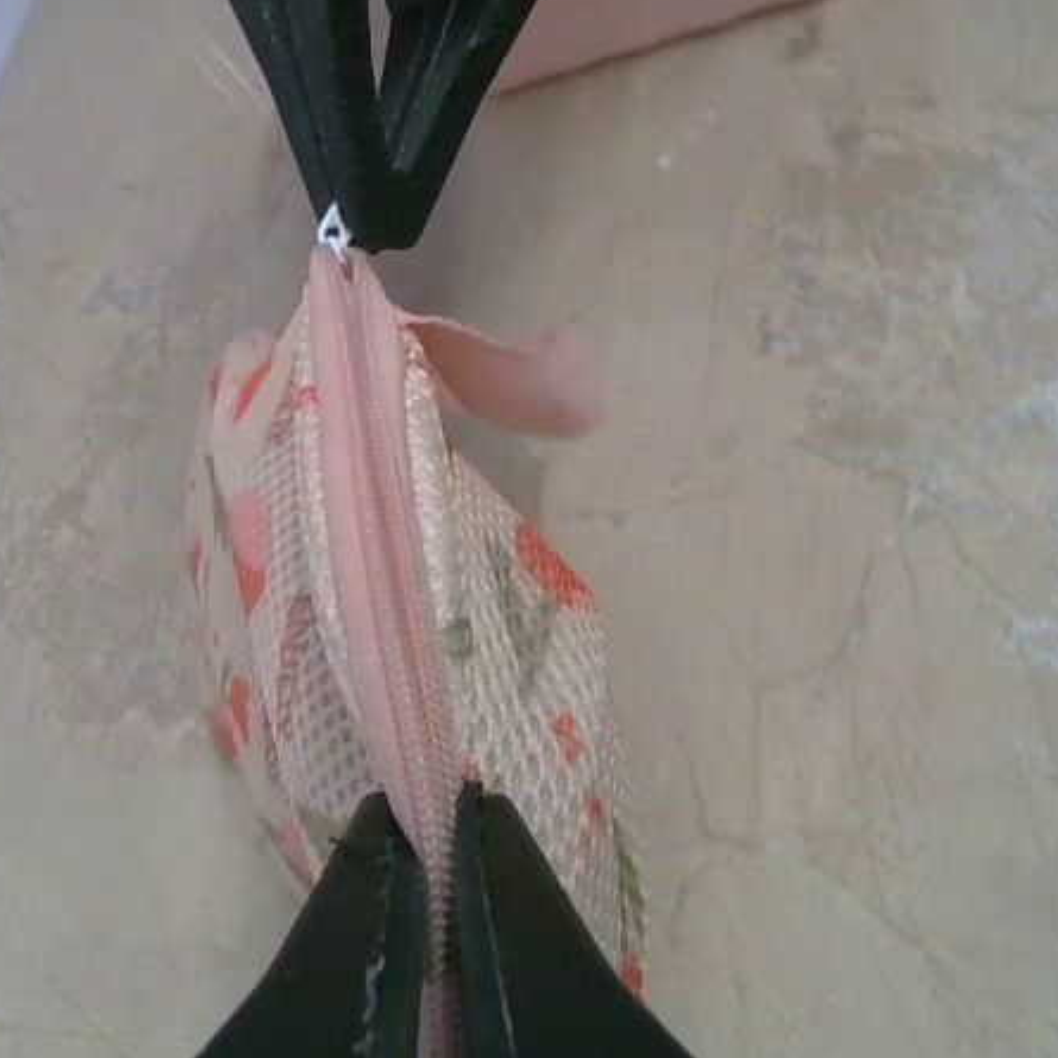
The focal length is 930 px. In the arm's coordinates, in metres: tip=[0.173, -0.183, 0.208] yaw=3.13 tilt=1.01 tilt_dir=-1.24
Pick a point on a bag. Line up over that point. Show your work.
Bag: pixel (357, 567)
Where the gripper would land: (791, 937)
Offset right in the picture: about -0.001 m
Offset up in the picture: about 0.027 m
Picture right, in the arm's axes = (cos(yaw), sin(yaw)) = (cos(3.13), sin(3.13)) = (-1.000, 0.012)
Picture up, in the arm's axes = (-sin(yaw), cos(yaw)) = (-0.012, -1.000)
Move = offset right * picture right + offset up * picture up = -0.001 * (-1.000, 0.012) + 0.027 * (-0.012, -1.000) = (0.001, -0.027) m
New position = tip + move = (0.173, -0.183) + (0.001, -0.027) = (0.174, -0.210) m
Distance to move = sqrt(0.001^2 + (-0.027)^2) = 0.027 m
Already lined up (within 0.02 m)? 0.027 >= 0.02, so no
